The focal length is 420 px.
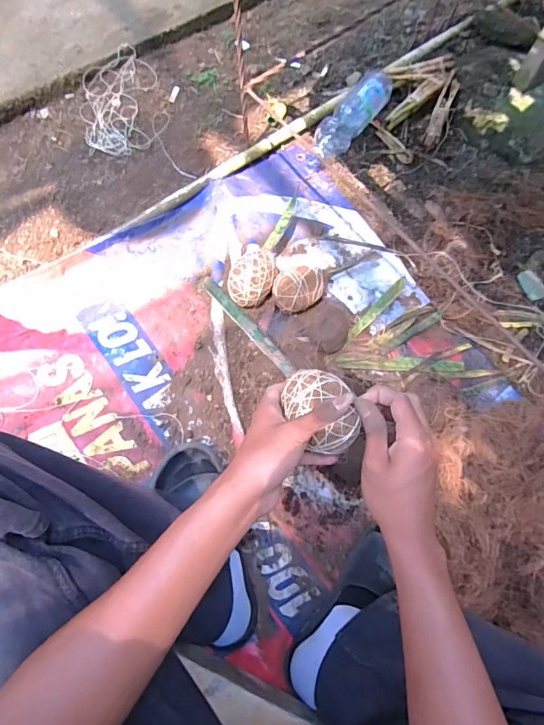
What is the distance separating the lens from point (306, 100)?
89.5 cm

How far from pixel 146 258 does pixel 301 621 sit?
61.8 cm

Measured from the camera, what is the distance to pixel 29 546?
0.295m

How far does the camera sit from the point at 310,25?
0.983 meters

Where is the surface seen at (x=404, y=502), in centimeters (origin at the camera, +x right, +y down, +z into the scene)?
(10.4, 11.1, 33.1)

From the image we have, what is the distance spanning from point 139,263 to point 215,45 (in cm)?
58.2

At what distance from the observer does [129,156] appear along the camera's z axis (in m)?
0.828

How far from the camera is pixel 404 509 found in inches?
13.00

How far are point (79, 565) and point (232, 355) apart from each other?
40.6 cm

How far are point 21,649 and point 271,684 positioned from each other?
38.2cm

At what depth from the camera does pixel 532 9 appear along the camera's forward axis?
0.972 metres

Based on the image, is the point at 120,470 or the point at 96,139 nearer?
the point at 120,470

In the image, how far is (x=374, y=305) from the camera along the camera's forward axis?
721 millimetres

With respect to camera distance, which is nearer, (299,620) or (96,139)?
(299,620)

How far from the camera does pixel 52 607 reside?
0.297m

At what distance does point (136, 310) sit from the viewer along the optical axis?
70.8cm

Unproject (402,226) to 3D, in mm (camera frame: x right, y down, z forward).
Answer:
(244, -256, 786)

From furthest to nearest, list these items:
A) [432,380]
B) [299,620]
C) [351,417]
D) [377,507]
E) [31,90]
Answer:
[31,90]
[432,380]
[299,620]
[351,417]
[377,507]

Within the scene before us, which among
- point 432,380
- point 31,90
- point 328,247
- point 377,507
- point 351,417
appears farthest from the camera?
point 31,90

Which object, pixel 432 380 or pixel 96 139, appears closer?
pixel 432 380

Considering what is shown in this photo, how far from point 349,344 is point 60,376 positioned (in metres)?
0.473

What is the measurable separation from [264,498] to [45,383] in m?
0.494

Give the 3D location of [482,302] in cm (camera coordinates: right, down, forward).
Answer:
(36.0, -10.2, 71.9)
